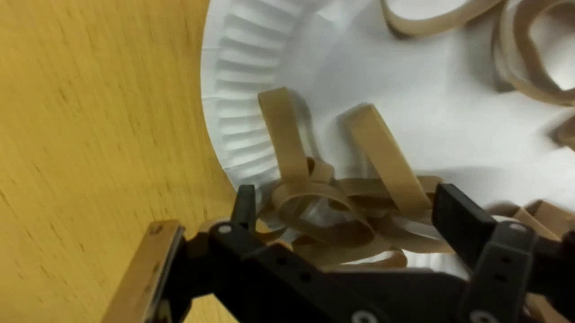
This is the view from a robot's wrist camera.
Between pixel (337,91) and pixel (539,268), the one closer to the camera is pixel (539,268).
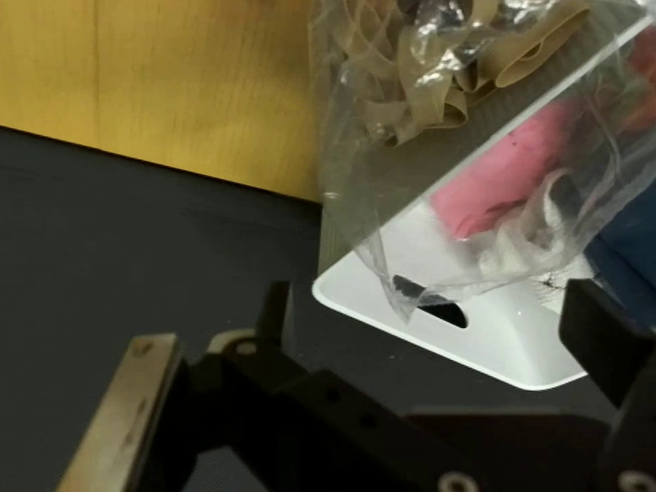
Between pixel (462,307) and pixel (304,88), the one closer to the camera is pixel (304,88).
